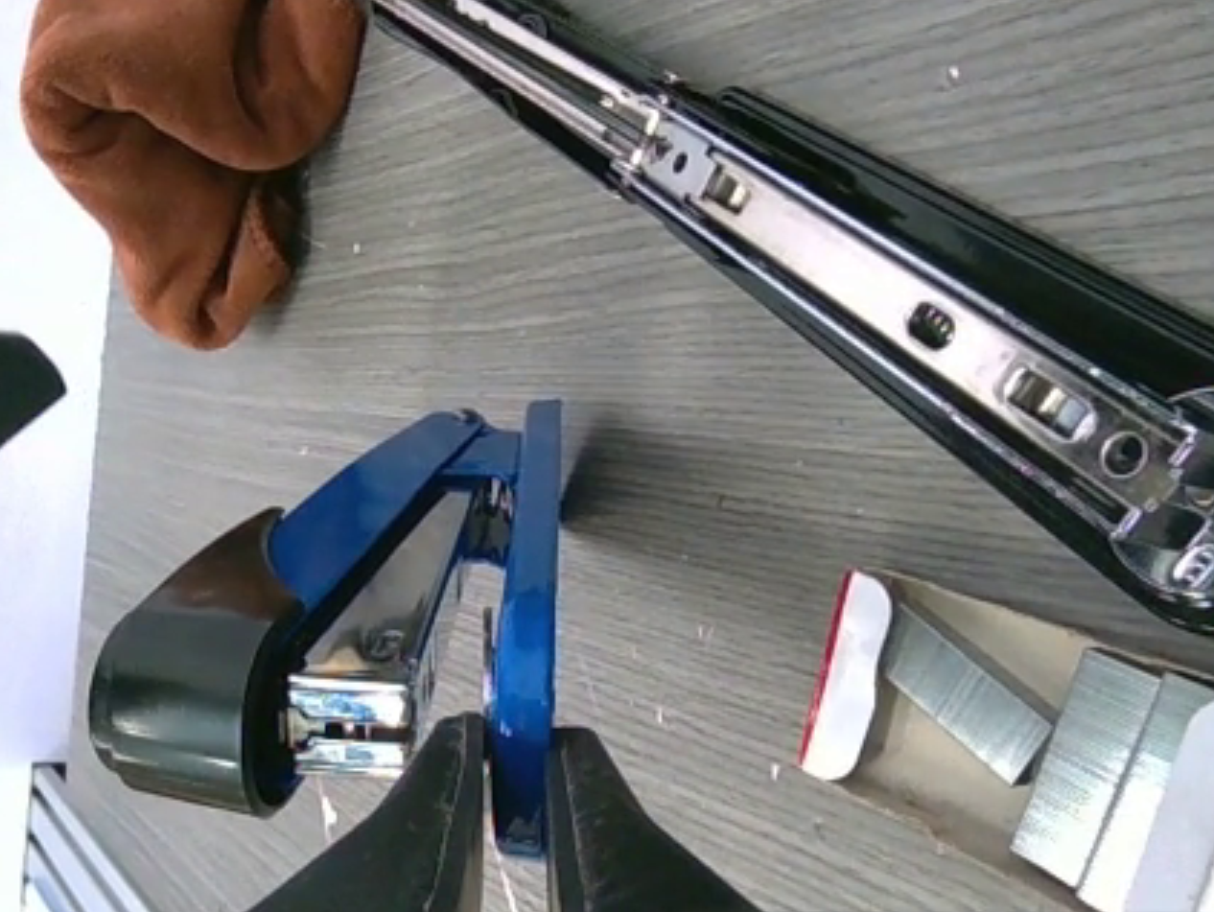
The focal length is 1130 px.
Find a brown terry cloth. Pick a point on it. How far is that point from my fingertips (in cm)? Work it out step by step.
Where the fingertips would meet: pixel (517, 750), depth ≈ 14.9 cm
Brown terry cloth: pixel (188, 61), depth ≈ 34.9 cm
Ahead = object depth - fingertip depth = 34.9 - 14.9 = 20.0 cm
Right of the fingertips ≈ -10.5 cm
Down from the fingertips ≈ -18.9 cm
Distance = sqrt(ahead^2 + right^2 + down^2) = sqrt(20.0^2 + (-10.5)^2 + (-18.9)^2) = 29.5 cm
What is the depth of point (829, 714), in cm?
20.1
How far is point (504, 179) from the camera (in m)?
0.306
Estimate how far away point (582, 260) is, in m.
0.278
